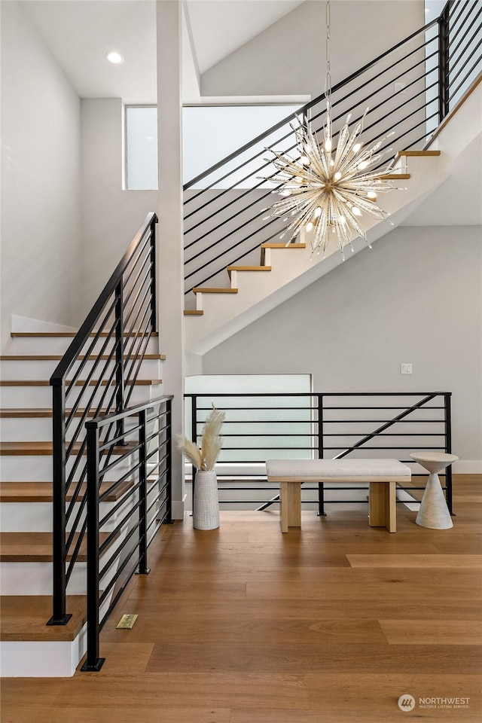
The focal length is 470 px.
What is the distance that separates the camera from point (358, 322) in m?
4.93

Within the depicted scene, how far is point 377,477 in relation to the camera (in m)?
3.04

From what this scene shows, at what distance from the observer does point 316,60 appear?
191 inches

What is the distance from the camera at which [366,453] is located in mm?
4949

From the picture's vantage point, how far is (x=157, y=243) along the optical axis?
3.48 metres

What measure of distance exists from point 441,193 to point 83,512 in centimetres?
369

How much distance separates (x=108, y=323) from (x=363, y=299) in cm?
262

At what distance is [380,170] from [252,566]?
283cm

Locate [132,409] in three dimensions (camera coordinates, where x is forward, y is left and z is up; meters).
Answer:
(2.19, 0.51, -0.22)

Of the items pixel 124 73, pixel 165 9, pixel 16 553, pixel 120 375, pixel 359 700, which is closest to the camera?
pixel 359 700

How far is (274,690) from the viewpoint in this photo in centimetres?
154

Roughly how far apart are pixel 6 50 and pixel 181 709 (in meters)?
3.99

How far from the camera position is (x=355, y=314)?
4.93 metres

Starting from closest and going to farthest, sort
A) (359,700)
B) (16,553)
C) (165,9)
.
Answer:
(359,700) < (16,553) < (165,9)

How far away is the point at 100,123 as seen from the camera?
4.73 metres

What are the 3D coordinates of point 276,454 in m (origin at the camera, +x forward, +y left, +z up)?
(5.03, -0.37, -0.99)

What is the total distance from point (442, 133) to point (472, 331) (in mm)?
2116

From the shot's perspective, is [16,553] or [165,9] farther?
[165,9]

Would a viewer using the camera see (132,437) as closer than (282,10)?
Yes

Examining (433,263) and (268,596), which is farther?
(433,263)

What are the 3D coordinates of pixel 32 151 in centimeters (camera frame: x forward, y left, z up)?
(365, 162, 162)

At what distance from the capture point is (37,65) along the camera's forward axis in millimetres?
3756

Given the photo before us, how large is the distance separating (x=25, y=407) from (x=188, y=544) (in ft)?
4.19
